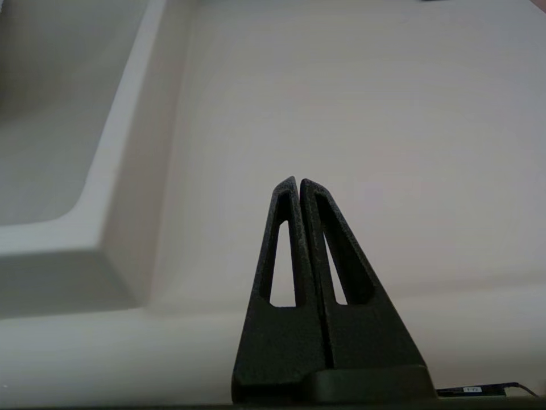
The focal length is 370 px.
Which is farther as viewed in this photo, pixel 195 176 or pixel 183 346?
pixel 195 176

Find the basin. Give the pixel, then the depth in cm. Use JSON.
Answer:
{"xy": [23, 142], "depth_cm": 33.1}

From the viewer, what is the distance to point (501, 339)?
0.170 meters

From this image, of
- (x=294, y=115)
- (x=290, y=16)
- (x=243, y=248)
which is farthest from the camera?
(x=290, y=16)

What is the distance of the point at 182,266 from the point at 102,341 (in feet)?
0.183

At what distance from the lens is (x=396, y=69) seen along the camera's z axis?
1.043 feet

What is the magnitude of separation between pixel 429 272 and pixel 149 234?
16.0cm

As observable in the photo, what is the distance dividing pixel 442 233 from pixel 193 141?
18.5 cm

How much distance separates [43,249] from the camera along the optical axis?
0.150m

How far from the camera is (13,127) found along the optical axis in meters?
0.349

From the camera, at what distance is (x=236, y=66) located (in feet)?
1.094

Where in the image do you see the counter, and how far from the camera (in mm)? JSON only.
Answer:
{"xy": [392, 114], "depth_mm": 283}

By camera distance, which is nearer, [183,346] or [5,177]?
[183,346]

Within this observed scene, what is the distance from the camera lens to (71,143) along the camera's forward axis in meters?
0.322

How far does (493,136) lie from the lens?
263 millimetres

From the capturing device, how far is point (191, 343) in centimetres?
17.4

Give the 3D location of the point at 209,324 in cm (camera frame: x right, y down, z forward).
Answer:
(-3.1, 5.8, 17.8)

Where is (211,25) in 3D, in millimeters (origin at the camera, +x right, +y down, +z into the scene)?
(-65, -189, 385)

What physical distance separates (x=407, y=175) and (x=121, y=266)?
18.4 cm
